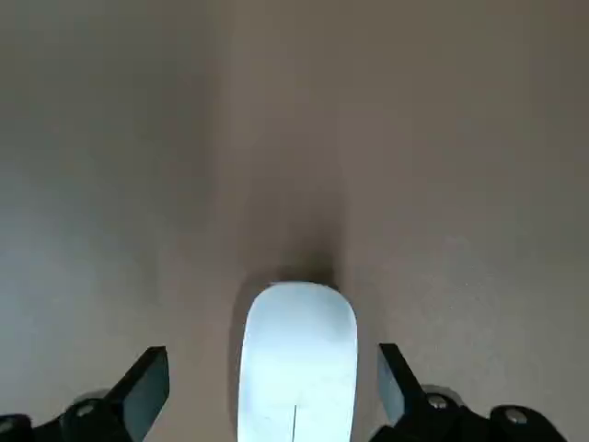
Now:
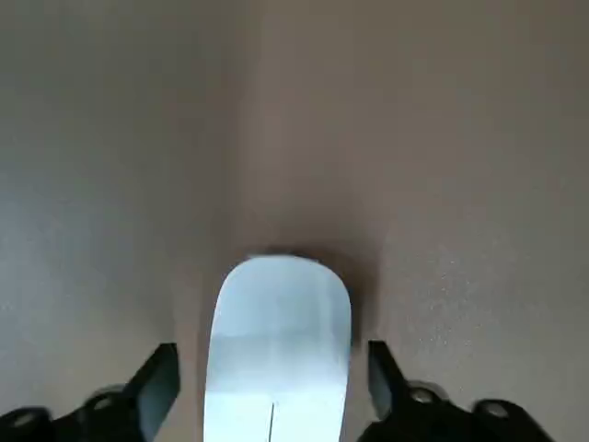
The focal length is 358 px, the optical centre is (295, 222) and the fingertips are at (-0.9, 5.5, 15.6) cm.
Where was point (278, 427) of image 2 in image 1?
[300, 425]
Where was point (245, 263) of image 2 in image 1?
[268, 290]
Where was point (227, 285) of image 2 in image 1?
[254, 310]
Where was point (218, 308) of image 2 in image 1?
[247, 331]
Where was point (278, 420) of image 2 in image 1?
[300, 419]
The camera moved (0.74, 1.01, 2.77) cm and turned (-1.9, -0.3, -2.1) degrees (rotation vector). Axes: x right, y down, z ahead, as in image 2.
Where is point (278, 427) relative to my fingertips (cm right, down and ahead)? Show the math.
Same point in image 1: (300, 425)
Lens distortion: small
Corrected for the turn = (300, 425) rotated by (1.9, 0.3, 2.1) degrees = (295, 410)
Disparity in x = 295 - 278 = 17 px
Pixels from centre = 295 - 295 = 0 px
Depth = (focal length × move right - pixels from centre × move ahead) / disparity = (358 × 0.74 - 0 × 2.77) / 17 = (264.92 - 0) / 17 = 264.92 / 17 = 15.6 cm
Right of the camera = (x - centre x) × depth / focal length = (278 - 295) × 15.6 / 358 = -0.7 cm
Down from the camera = (y - centre y) × depth / focal length = (427 - 222) × 15.6 / 358 = 8.9 cm
Offset = (right, down, depth) - fingertips = (-0.7, 8.9, 15.6) - (-0.9, 5.5, 15.6) = (0.2, 3.4, 0.0) cm
Between the fingers? no
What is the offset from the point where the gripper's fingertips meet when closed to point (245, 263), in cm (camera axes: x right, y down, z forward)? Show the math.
Same point in image 1: (268, 290)
Lens distortion: small
Corrected for the turn = (268, 290) rotated by (1.9, 0.3, 2.1) degrees = (268, 277)
Disparity in x = 268 - 245 = 23 px
Pixels from centre = 268 - 295 = -27 px
Depth = (focal length × move right - pixels from centre × move ahead) / disparity = (358 × 0.74 - (-27) × 2.77) / 23 = (264.92 - (-74.79)) / 23 = 339.71 / 23 = 14.8 cm
Right of the camera = (x - centre x) × depth / focal length = (245 - 295) × 14.8 / 358 = -2.1 cm
Down from the camera = (y - centre y) × depth / focal length = (263 - 222) × 14.8 / 358 = 1.7 cm
Offset = (right, down, depth) - fingertips = (-2.1, 1.7, 14.8) - (-0.9, 5.5, 15.6) = (-1.2, -3.8, -0.8) cm
Between the fingers? no
